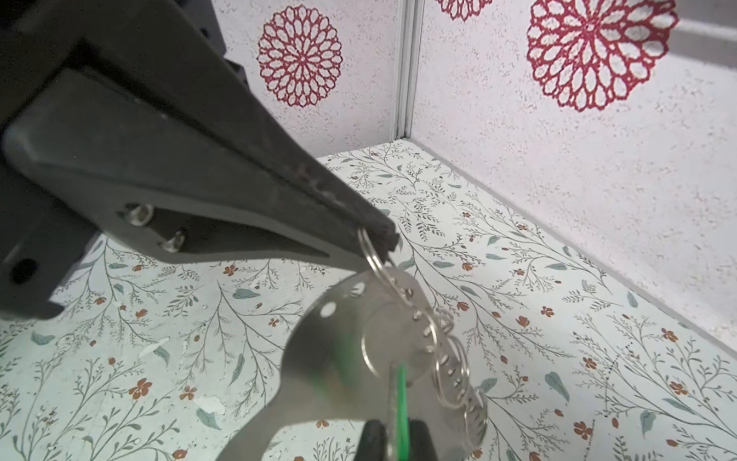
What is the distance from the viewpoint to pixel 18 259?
3.60 inches

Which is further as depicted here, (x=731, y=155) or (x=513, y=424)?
(x=731, y=155)

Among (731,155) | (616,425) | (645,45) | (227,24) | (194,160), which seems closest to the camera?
(194,160)

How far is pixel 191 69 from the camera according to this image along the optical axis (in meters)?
0.088

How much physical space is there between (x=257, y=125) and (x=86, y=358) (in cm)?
42.6

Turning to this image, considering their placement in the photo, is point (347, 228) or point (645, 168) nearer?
point (347, 228)

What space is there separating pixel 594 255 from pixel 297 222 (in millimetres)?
606

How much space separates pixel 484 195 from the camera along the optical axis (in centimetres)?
66.9

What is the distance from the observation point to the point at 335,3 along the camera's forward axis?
700 millimetres

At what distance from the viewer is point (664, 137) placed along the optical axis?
0.447 metres

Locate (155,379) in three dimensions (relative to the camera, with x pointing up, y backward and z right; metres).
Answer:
(-0.137, -0.379, -0.207)

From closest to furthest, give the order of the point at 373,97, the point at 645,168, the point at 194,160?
the point at 194,160
the point at 645,168
the point at 373,97

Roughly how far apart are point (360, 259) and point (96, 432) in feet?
1.222

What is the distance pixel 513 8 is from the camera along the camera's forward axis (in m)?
0.586

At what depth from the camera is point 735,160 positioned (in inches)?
15.42

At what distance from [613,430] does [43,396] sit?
54.0cm

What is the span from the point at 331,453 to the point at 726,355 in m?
0.465

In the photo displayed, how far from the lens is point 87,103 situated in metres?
0.079

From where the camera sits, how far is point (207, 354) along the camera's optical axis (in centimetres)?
40.1

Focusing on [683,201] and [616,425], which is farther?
[683,201]

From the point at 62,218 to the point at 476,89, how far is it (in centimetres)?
70.8

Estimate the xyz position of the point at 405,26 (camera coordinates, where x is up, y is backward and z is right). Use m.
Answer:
(0.408, -0.785, 0.083)

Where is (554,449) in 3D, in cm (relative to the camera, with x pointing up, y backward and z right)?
(-18.8, -32.3, 17.2)
